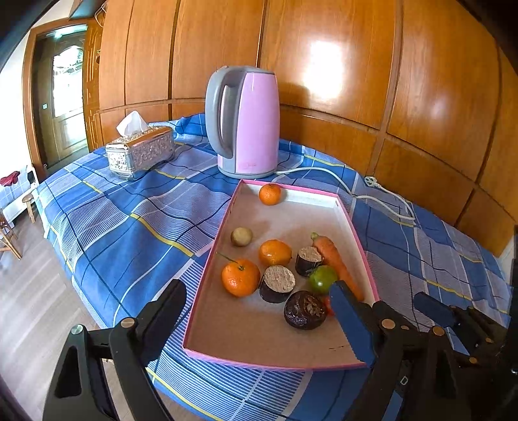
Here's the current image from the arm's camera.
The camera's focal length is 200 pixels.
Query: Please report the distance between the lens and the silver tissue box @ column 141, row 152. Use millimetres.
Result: Roughly 390 millimetres from the viewpoint.
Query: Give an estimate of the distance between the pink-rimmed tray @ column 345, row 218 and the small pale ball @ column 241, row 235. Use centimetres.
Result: Somewhere around 17.1 centimetres.
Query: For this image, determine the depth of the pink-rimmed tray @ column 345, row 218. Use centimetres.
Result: 29.9 centimetres or so.
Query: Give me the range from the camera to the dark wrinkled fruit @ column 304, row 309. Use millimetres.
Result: It's 171 millimetres away.
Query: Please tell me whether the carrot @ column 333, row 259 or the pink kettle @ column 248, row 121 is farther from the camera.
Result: That's the pink kettle.
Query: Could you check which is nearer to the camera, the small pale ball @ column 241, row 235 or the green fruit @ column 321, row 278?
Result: The green fruit is in front.
